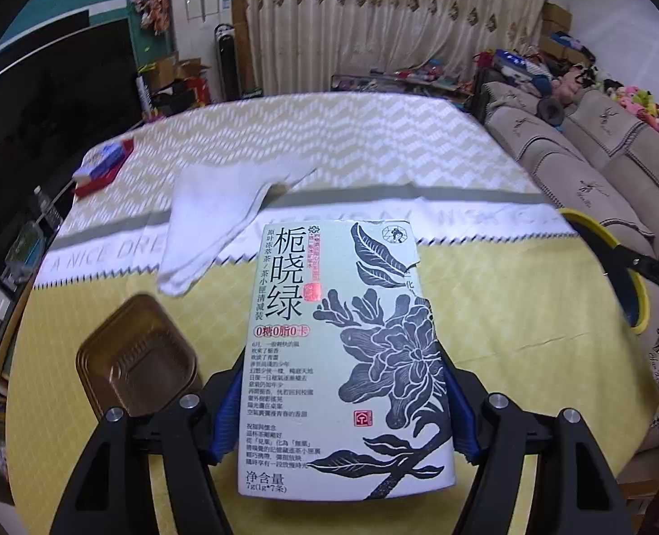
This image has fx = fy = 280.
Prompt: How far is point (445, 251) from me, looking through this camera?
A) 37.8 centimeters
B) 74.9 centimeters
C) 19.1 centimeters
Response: C

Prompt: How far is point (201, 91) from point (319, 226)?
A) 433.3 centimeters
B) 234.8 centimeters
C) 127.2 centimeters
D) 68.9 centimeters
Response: B

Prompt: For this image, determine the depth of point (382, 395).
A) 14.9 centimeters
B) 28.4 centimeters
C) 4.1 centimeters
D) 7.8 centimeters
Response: D

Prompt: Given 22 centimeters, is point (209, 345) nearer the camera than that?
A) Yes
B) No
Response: A

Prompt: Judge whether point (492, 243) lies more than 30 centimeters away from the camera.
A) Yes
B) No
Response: B

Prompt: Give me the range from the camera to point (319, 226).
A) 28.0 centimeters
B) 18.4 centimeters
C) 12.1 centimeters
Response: C

